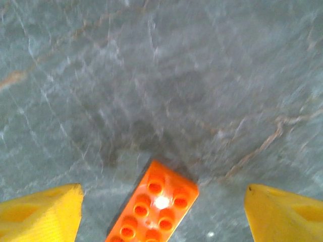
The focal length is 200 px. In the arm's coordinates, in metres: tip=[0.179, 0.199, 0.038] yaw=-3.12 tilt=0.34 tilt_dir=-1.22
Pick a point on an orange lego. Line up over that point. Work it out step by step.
Orange lego: pixel (156, 207)
Where the gripper would land: (167, 179)
Offset right in the image ≈ -0.006 m
Offset up in the image ≈ -0.016 m
Image right, in the arm's axes = (cos(yaw), sin(yaw)) = (cos(-3.12), sin(-3.12)) = (-1.000, -0.022)
Image up, in the arm's axes = (-sin(yaw), cos(yaw)) = (0.022, -1.000)
Move = offset right × image right + offset up × image up = -0.006 × (-1.000, -0.022) + (-0.016) × (0.022, -1.000) = (0.006, 0.016) m
Target = tip + move = (0.179, 0.199) + (0.006, 0.016) = (0.185, 0.215) m
Distance to move = √(0.006² + 0.016²) = 0.017 m
Lined up before the move (within 0.02 m)? 0.017 < 0.02, so yes
